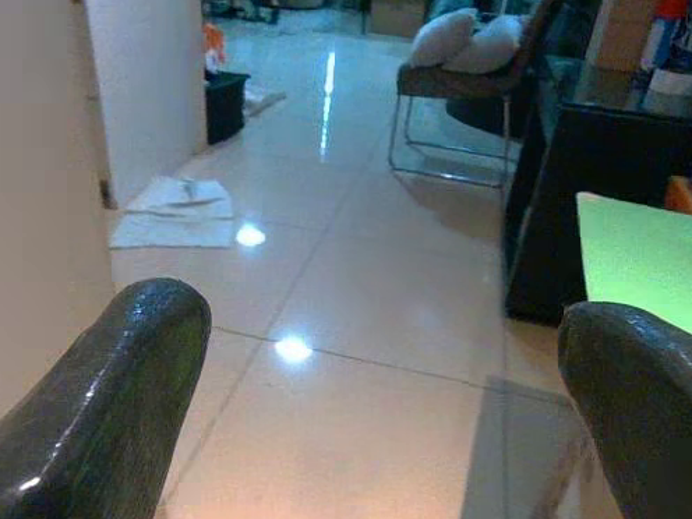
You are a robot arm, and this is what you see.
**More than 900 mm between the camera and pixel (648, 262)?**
nope

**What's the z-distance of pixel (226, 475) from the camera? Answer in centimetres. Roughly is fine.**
92 cm

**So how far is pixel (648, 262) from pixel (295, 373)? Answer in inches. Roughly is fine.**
28 in

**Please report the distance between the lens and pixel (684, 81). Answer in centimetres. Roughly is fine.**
119 cm

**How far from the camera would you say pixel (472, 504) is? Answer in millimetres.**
919 mm

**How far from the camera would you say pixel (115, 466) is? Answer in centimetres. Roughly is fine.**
7 cm

